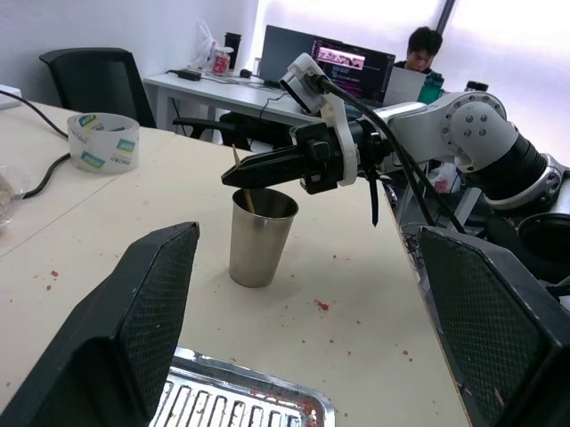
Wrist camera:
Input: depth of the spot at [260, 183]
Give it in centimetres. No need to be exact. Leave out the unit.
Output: 31
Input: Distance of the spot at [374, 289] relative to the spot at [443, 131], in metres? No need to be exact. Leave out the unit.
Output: 0.17
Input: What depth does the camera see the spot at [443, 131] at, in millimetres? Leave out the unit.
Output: 307
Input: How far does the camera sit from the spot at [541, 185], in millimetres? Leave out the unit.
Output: 311
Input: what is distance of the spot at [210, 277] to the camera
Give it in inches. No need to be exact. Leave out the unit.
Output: 13
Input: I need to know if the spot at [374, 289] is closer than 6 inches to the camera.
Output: no
